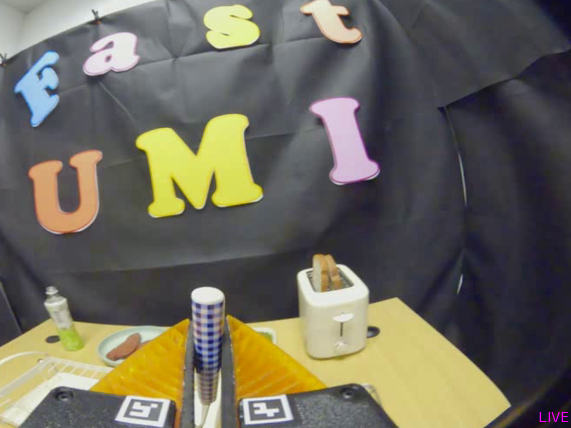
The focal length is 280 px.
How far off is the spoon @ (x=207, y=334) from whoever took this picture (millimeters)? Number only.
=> 100
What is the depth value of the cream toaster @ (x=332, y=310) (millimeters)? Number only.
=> 498
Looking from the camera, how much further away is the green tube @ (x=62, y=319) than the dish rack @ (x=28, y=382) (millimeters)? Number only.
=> 204
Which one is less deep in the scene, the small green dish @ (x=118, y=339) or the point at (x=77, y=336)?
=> point at (x=77, y=336)
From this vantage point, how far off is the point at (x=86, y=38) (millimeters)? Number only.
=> 693
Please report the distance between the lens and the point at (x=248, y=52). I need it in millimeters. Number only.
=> 789
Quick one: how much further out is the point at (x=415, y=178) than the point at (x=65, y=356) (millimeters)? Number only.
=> 423
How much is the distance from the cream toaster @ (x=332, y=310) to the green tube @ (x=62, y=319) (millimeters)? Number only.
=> 631
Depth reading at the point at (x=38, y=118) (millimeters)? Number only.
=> 678
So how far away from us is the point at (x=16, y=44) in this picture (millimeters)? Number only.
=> 623
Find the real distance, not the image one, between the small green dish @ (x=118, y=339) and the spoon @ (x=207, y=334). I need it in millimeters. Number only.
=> 713
